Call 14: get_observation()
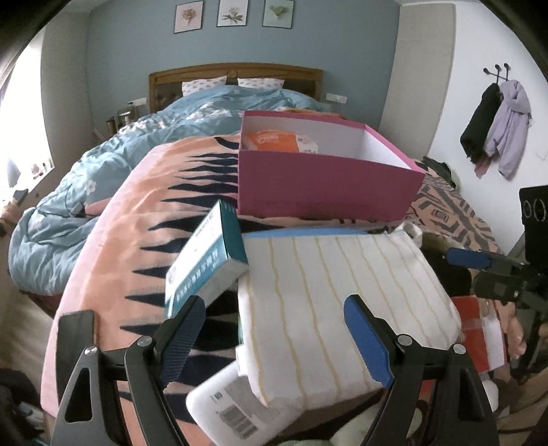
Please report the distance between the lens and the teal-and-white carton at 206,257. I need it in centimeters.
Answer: About 15.7cm.
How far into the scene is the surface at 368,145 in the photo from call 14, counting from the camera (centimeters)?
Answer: Depth: 43.1cm.
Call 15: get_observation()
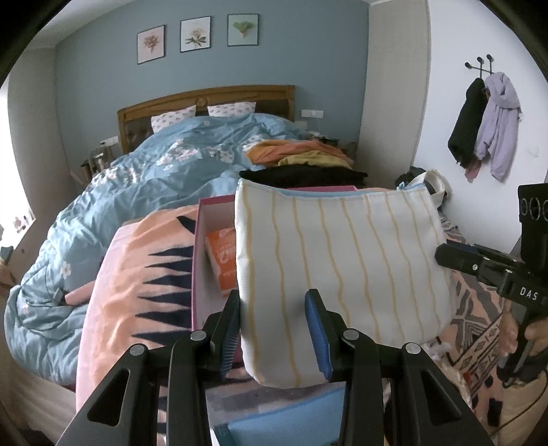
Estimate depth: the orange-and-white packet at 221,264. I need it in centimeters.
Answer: Its depth is about 28.9cm.
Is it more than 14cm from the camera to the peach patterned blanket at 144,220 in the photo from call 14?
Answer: Yep.
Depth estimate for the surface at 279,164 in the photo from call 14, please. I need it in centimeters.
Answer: Maybe 24.5cm.
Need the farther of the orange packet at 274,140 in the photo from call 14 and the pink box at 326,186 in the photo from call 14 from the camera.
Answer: The orange packet is deeper.
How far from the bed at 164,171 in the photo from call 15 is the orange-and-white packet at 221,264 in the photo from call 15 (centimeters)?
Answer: Around 85.0cm.
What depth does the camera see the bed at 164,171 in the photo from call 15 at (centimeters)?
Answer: Looks like 89.7cm.
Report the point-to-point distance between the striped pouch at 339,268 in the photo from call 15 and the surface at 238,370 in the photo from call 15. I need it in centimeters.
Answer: My estimate is 19.2cm.
